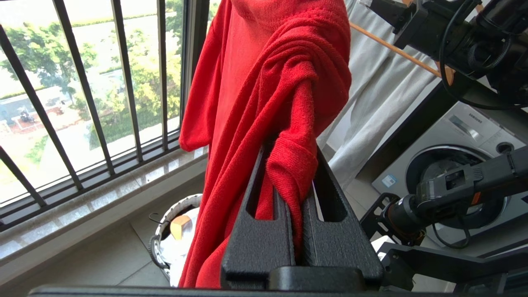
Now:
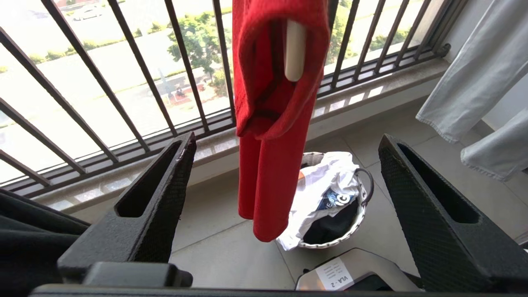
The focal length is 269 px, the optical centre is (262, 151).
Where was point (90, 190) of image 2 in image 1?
out of view
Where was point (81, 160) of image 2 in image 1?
out of view
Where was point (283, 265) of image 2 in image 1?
out of view
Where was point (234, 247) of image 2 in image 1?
out of view
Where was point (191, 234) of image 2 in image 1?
out of view
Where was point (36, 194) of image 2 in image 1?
out of view
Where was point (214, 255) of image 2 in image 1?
out of view
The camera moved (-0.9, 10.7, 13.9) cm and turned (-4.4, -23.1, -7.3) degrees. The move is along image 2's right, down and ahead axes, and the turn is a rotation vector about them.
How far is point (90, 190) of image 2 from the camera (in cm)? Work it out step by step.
Same point in image 1: out of view, so can't triangulate
Depth ≈ 106.5 cm
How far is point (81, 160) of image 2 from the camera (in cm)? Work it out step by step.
Same point in image 1: out of view, so can't triangulate
Depth ≈ 108.5 cm
